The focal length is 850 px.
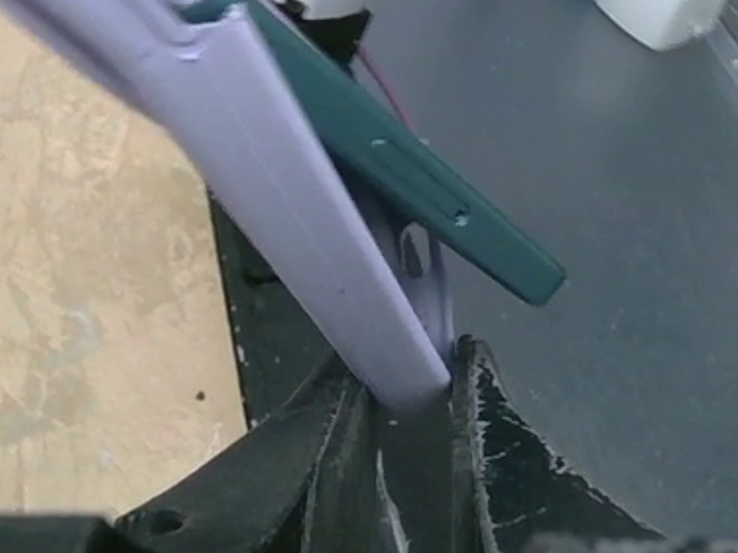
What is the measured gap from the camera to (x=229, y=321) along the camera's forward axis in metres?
0.500

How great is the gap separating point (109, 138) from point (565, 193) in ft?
1.053

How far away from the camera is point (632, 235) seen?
2.007 ft

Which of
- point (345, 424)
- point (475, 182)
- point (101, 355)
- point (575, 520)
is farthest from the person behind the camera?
point (475, 182)

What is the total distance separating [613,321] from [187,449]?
0.282 m

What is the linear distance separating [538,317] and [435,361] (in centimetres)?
43.3

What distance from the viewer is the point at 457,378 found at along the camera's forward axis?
0.121 m

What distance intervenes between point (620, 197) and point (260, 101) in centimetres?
57.7

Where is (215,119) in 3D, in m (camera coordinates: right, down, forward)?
(-0.017, -0.018, 0.095)

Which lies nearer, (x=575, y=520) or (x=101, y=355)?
(x=575, y=520)

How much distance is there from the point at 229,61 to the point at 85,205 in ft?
1.503

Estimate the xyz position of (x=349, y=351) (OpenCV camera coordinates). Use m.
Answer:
(-0.002, 0.010, 0.117)

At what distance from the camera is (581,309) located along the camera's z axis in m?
0.557

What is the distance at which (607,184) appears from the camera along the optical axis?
63.8cm

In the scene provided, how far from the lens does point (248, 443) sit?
99mm

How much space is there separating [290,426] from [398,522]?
0.356m

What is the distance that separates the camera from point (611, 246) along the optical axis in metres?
0.597

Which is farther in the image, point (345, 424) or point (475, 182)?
point (475, 182)

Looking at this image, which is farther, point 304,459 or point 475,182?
point 475,182

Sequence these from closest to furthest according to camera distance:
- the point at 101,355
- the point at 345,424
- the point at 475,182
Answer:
1. the point at 345,424
2. the point at 101,355
3. the point at 475,182

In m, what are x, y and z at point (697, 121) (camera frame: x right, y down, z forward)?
(0.294, -0.138, 0.721)

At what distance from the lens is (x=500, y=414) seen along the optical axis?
0.106m

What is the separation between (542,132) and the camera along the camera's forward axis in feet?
2.153
